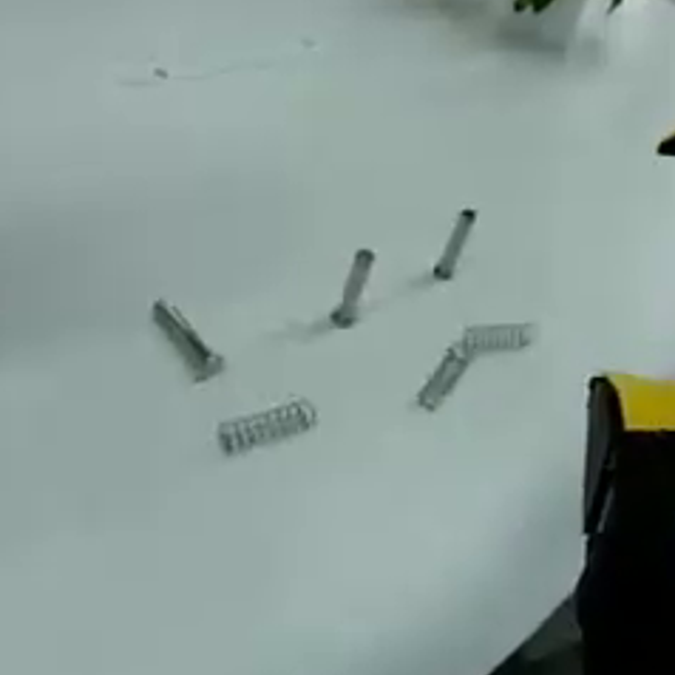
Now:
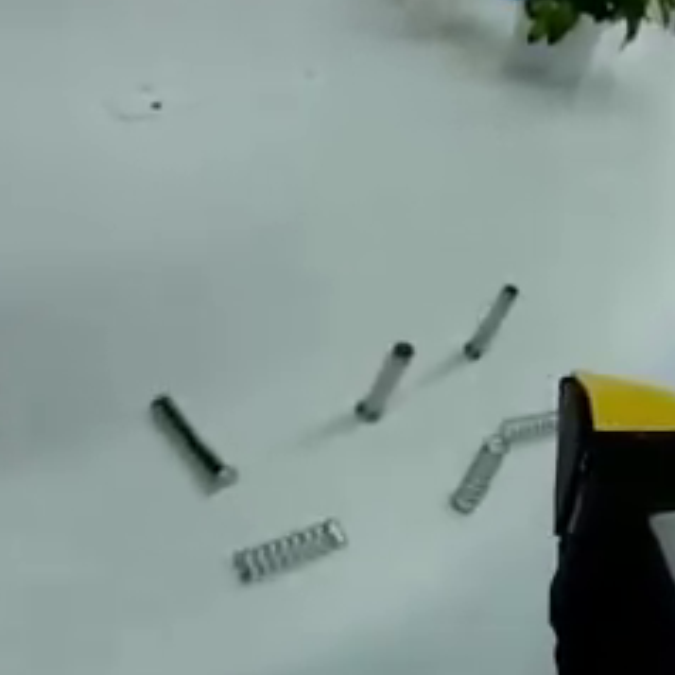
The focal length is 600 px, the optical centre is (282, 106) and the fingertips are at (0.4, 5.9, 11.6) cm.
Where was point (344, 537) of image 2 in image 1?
[314, 417]
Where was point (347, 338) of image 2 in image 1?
[324, 252]
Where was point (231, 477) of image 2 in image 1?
[218, 365]
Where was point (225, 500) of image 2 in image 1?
[212, 384]
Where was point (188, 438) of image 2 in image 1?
[182, 331]
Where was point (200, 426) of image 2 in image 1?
[192, 322]
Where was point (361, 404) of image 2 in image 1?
[336, 312]
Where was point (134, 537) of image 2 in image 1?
[131, 411]
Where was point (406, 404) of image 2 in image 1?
[378, 313]
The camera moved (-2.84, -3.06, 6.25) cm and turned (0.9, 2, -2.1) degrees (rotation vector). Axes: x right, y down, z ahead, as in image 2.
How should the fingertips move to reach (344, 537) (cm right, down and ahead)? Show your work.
Same point in image 1: (314, 417)
Lens distortion: too large to triangulate
Depth ≈ 23.4 cm
Right of the camera ≈ 3.0 cm
Down from the camera ≈ 20.8 cm
Offset = (right, down, depth) − fingertips = (3.0, 20.8, 23.4) − (0.4, 5.9, 11.6) = (2.6, 14.9, 11.8) cm
Is that point where the fingertips would close? no
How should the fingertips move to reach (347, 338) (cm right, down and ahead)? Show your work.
Same point in image 1: (324, 252)
Lens distortion: too large to triangulate
Depth ≈ 35.9 cm
Right of the camera ≈ 4.1 cm
Down from the camera ≈ 14.8 cm
Offset = (right, down, depth) − fingertips = (4.1, 14.8, 35.9) − (0.4, 5.9, 11.6) = (3.7, 8.9, 24.3) cm
Is that point where the fingertips would close? no
